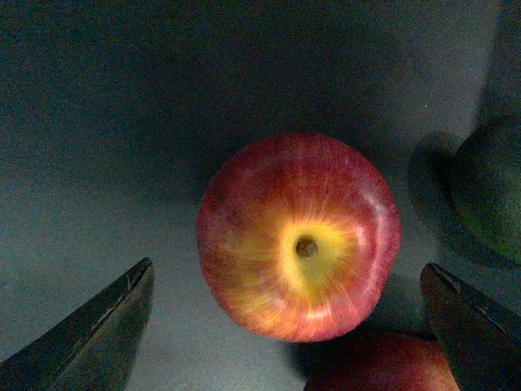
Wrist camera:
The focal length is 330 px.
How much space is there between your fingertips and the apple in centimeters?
Right now, the apple is 1.2 centimeters from the gripper tips.

